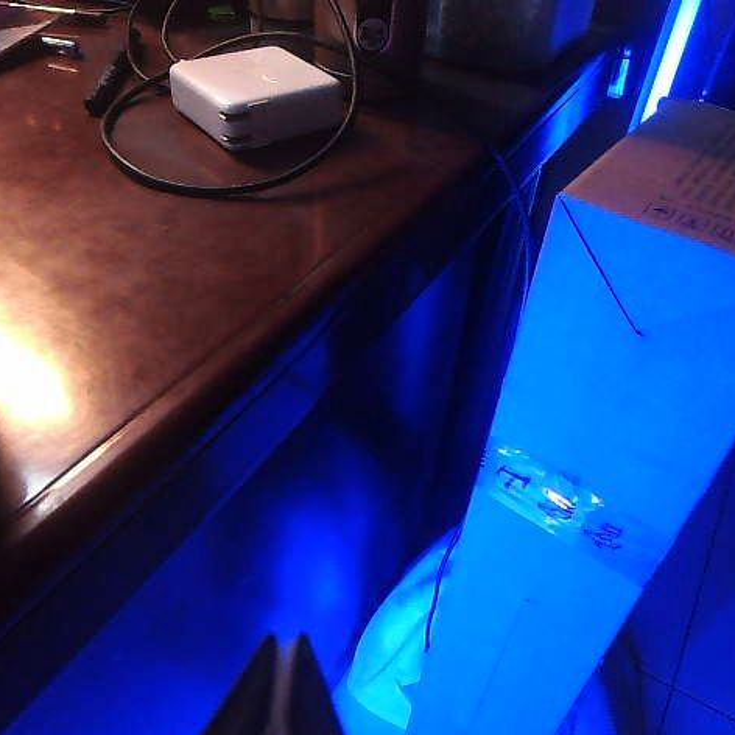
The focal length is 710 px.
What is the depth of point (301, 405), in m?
0.32
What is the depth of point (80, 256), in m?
0.32
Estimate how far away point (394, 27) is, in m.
0.45
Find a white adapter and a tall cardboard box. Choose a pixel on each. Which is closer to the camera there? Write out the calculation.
White adapter: pixel (257, 97), depth: about 39.7 cm
Tall cardboard box: pixel (679, 279), depth: about 31.1 cm
Comparison: 31.1 < 39.7
Closer: tall cardboard box
